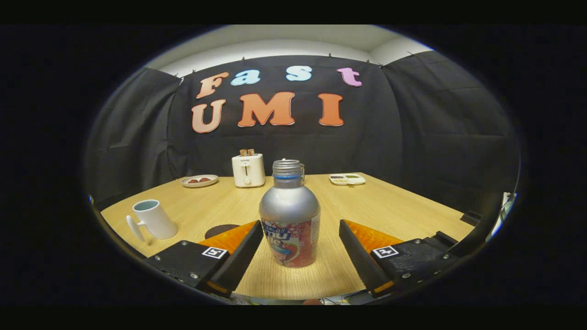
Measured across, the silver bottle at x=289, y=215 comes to 2.7 inches.
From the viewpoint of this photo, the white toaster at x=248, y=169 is 26.6 inches away.
